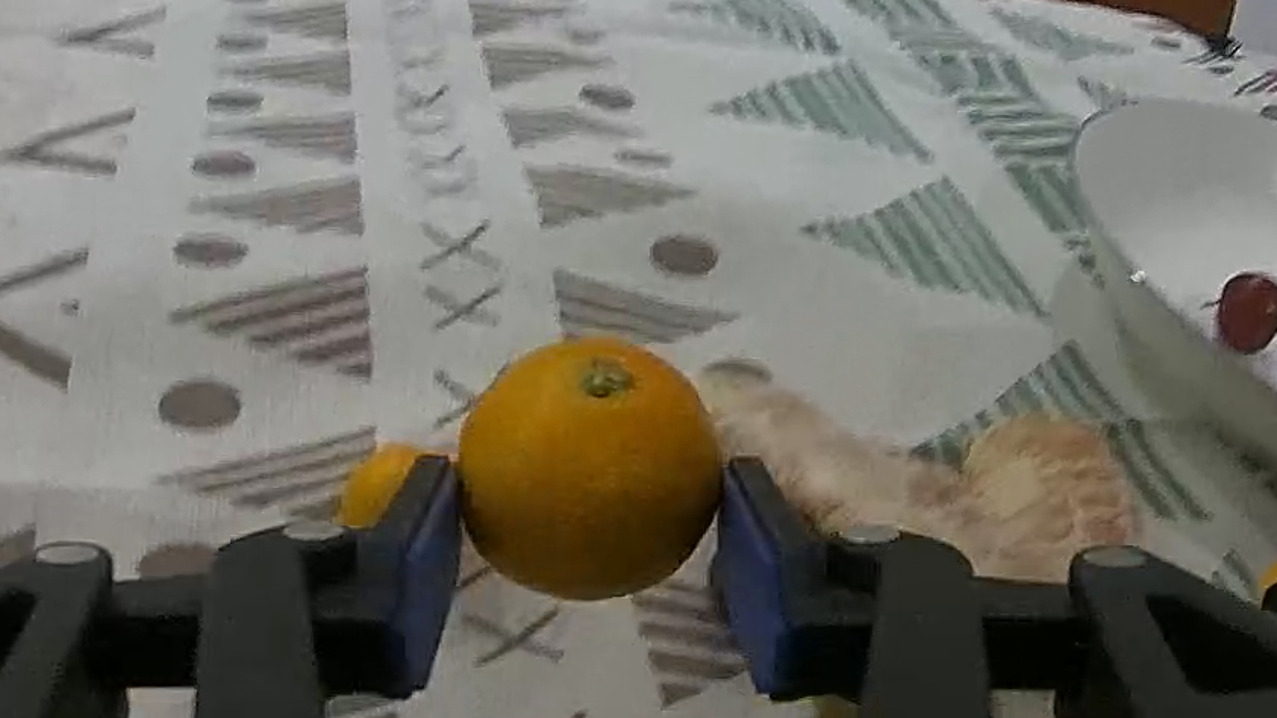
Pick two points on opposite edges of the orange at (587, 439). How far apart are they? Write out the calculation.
Actual size ≈ 3.4 cm
Opposite edges: (578, 340), (602, 597)
Size in pixels = sqrt((602 - 578)^2 + (597 - 340)^2) = 258 px
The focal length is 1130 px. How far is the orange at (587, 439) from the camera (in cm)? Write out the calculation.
Depth = focal length * actual size / size in pixels = 1130 * 3.4 / 258 = 14.9 cm
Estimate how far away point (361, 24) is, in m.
0.411
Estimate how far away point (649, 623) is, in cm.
20.7
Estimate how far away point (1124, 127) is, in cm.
35.1
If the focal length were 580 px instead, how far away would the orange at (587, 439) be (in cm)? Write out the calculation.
Depth = focal length * actual size / size in pixels = 580 * 3.4 / 258 = 7.6 cm
